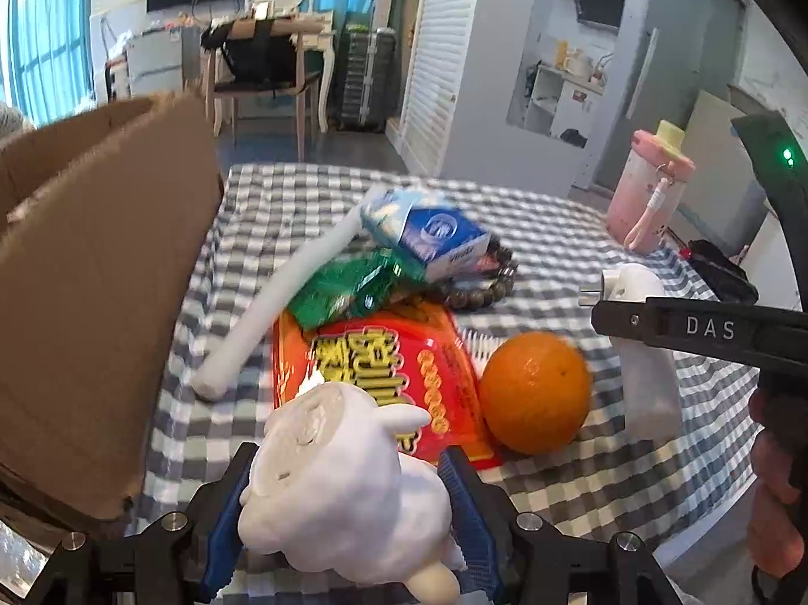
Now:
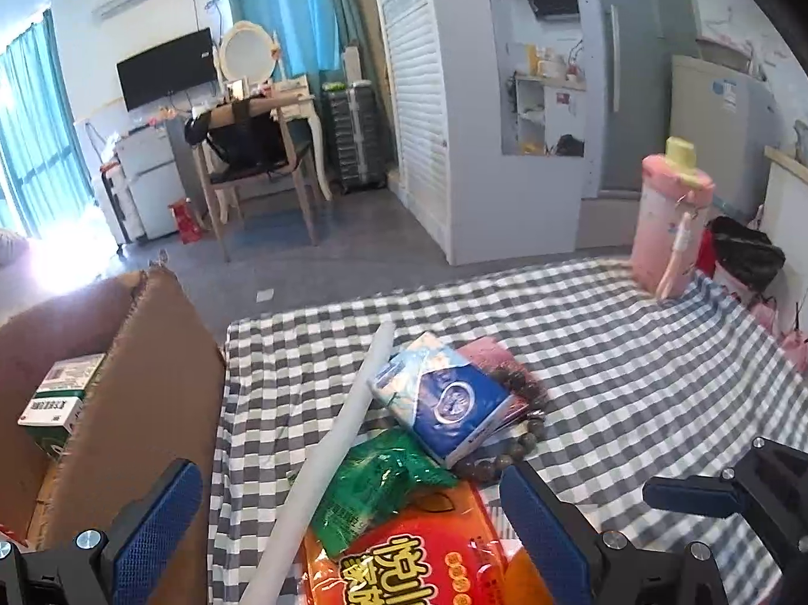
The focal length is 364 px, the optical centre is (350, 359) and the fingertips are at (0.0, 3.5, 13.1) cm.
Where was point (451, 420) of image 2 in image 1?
[435, 238]
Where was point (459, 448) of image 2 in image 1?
[440, 260]
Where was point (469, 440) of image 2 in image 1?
[450, 258]
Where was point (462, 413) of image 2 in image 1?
[445, 236]
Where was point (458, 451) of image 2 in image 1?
[438, 264]
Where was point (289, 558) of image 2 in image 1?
[261, 331]
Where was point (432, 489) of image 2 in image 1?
[411, 289]
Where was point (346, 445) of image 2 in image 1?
[333, 251]
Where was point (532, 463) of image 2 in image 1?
[500, 309]
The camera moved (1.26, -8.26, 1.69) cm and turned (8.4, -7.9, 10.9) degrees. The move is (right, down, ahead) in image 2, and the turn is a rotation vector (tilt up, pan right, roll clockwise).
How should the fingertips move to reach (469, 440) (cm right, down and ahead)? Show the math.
Same point in image 1: (450, 258)
Lens distortion: too large to triangulate
Depth ≈ 17.6 cm
Right of the camera ≈ 6.1 cm
Down from the camera ≈ 4.1 cm
Offset = (right, down, depth) - fingertips = (6.1, 4.1, 17.6) - (0.0, 3.5, 13.1) = (6.1, 0.6, 4.5) cm
Would the fingertips close on that exact spot? no
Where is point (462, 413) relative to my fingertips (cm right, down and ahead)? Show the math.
Same point in image 1: (445, 236)
Lens distortion: too large to triangulate
Depth ≈ 18.0 cm
Right of the camera ≈ 5.8 cm
Down from the camera ≈ 2.8 cm
Offset = (right, down, depth) - fingertips = (5.8, 2.8, 18.0) - (0.0, 3.5, 13.1) = (5.8, -0.7, 4.9) cm
Would the fingertips close on that exact spot? no
